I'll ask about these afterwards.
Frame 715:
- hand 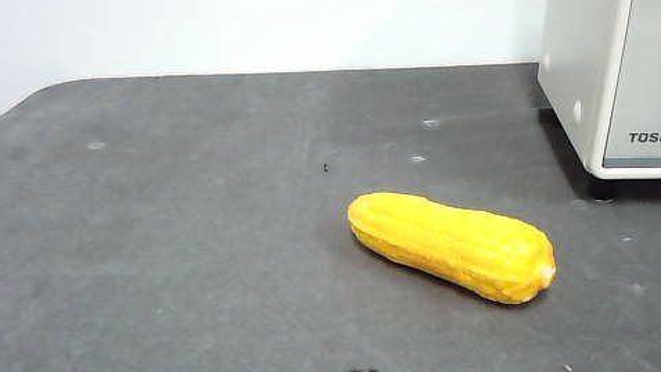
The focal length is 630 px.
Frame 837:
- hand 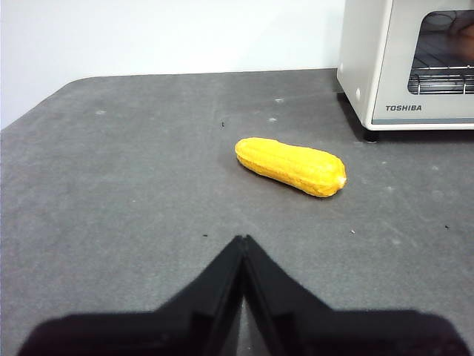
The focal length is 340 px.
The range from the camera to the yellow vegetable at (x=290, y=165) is 13.5 inches.
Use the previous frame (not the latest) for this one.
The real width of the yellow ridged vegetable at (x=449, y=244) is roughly 1.6 inches.
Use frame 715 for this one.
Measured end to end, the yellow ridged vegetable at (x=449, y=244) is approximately 5.1 inches.
